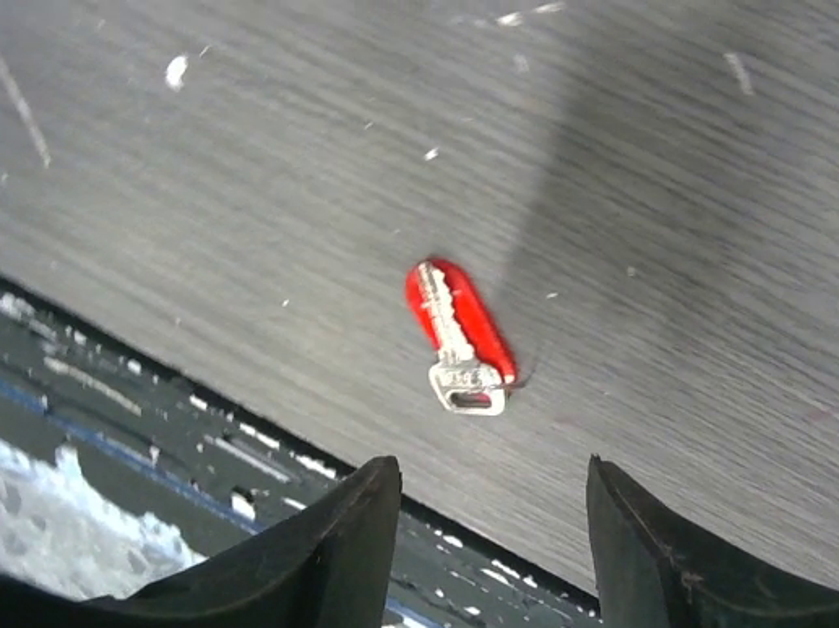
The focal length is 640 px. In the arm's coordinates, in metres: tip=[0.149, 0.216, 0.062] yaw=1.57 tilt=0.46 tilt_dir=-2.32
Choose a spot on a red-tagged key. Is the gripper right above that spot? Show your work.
Red-tagged key: pixel (474, 372)
Spot straight below the gripper: (553, 367)
Error right in the image ≈ -0.025 m
Error up in the image ≈ -0.005 m
Image right, in the arm's axes = (cos(yaw), sin(yaw)) = (cos(1.57), sin(1.57)) = (0.001, 1.000)
Image up, in the arm's axes = (-sin(yaw), cos(yaw)) = (-1.000, 0.001)
Move = error right * image right + error up * image up = -0.025 * (0.001, 1.000) + (-0.005) * (-1.000, 0.001) = (0.005, -0.025) m
Goal = tip + move = (0.149, 0.216) + (0.005, -0.025) = (0.154, 0.191) m
Distance to move = sqrt(0.005^2 + (-0.025)^2) = 0.025 m
Lined up (within 0.02 m)? 0.025 >= 0.02, so no
